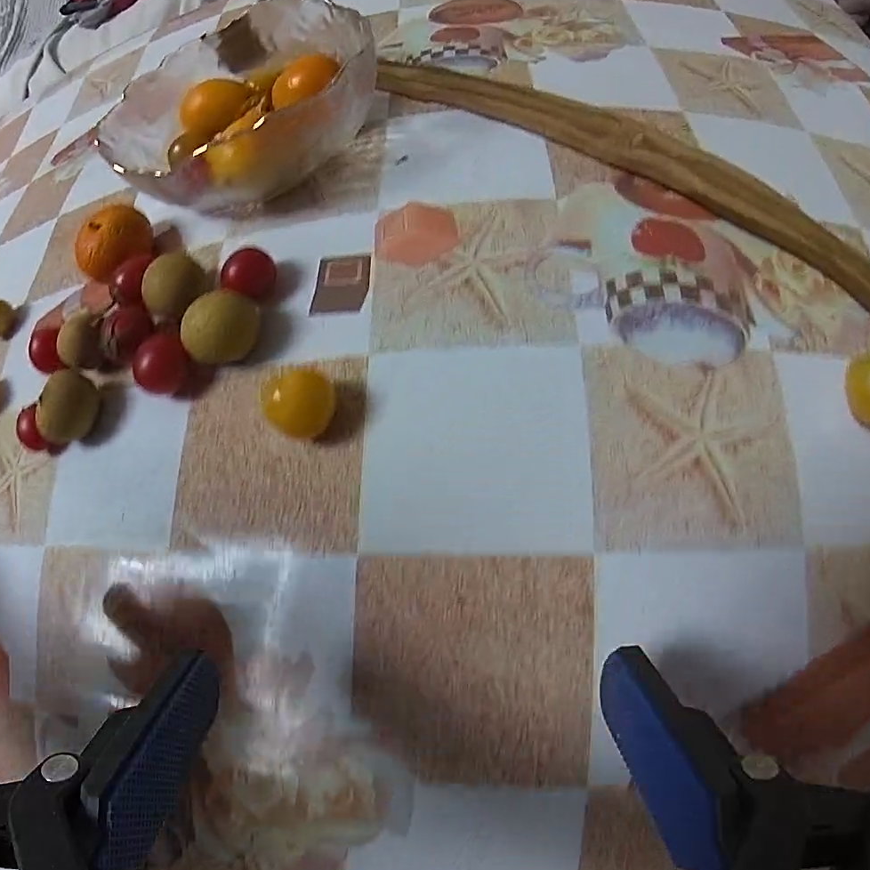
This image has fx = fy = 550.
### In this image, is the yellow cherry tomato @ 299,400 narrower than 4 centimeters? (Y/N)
Y

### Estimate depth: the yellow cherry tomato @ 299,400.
15.2 centimeters

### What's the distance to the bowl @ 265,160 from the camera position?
16.2 centimeters

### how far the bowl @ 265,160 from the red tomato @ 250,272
4.4 centimeters

